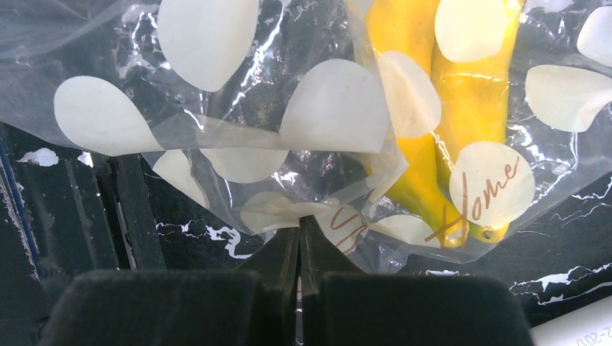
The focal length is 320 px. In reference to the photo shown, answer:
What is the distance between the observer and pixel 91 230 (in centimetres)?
21.8

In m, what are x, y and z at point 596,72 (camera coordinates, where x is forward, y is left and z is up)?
(0.097, -0.088, 0.031)

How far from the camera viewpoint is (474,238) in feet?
0.359

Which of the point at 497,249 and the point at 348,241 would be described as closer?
the point at 348,241

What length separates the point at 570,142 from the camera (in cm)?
10.3

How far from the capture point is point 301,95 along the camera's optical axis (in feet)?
0.282

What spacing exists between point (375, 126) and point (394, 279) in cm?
6.3

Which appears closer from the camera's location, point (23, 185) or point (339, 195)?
point (339, 195)

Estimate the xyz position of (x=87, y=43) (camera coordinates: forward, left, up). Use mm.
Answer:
(87, 60, 36)

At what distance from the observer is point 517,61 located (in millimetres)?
97

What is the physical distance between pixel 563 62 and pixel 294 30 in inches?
3.28

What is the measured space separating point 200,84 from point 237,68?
11 millimetres

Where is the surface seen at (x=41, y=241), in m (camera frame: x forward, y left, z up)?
(0.223, 0.188, -0.048)

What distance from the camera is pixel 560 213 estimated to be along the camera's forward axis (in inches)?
6.93

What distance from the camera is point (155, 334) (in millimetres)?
30

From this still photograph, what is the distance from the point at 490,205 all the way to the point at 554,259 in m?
0.119

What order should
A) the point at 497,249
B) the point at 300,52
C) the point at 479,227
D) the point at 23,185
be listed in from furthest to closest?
1. the point at 23,185
2. the point at 497,249
3. the point at 479,227
4. the point at 300,52

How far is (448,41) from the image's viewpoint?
9.3 cm

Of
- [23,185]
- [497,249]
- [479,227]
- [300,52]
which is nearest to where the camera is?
[300,52]

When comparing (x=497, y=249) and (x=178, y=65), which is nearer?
(x=178, y=65)

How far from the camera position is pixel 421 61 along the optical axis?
94 mm

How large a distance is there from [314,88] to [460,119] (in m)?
0.048

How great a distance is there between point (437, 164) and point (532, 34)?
0.046 m
